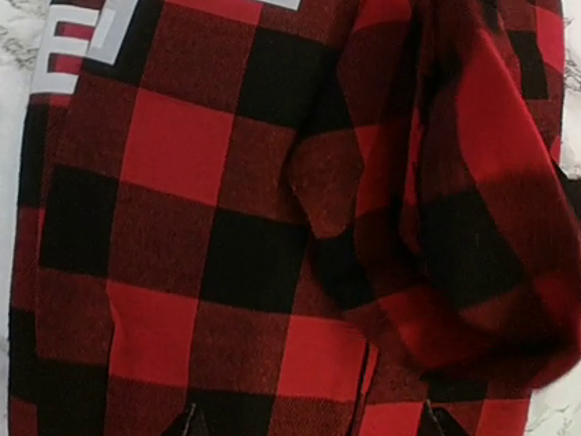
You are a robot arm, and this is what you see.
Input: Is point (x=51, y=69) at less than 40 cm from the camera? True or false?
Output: True.
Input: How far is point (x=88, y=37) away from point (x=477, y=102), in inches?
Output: Roughly 5.5 in.
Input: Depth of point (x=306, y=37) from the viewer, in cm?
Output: Roughly 17.3 cm.
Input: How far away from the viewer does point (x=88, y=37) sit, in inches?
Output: Roughly 6.1 in.
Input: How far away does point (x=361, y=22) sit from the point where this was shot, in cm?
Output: Roughly 17.0 cm.
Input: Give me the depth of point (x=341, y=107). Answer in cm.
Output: Roughly 16.5 cm.
